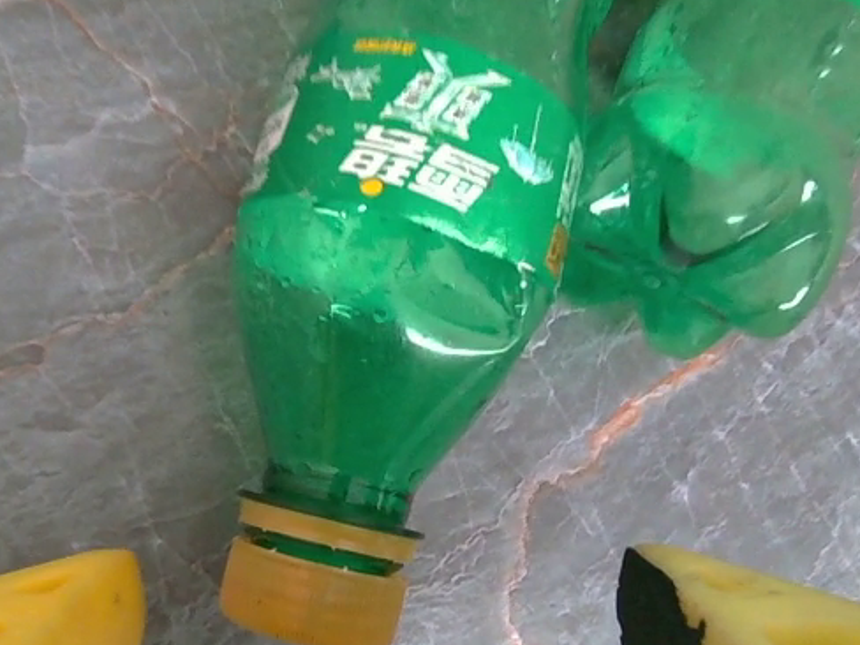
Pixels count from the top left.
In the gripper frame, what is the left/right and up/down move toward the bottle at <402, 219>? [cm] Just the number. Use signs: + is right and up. [0.4, 4.2]
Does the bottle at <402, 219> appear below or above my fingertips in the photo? Above.
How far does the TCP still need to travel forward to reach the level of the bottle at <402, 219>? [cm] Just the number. 3.0
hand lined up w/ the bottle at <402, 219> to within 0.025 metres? No.
